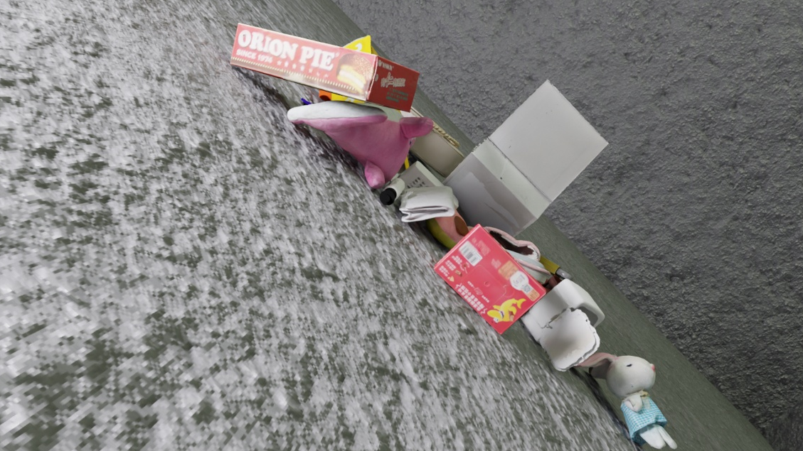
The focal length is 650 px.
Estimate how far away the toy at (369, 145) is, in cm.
97.0
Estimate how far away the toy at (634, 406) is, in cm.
105.9
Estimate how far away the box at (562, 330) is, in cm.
102.7
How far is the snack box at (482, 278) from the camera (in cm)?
89.7
